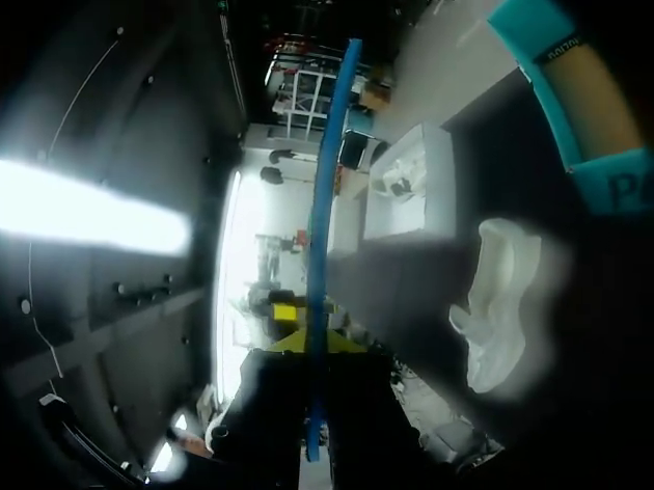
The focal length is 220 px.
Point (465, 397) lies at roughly 1 ft from the camera.
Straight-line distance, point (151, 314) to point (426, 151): 12 ft.
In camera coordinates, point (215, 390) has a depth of 14 ft.
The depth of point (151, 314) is 8 ft.
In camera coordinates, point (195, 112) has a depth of 9 ft.
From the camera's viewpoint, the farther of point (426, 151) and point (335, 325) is point (335, 325).
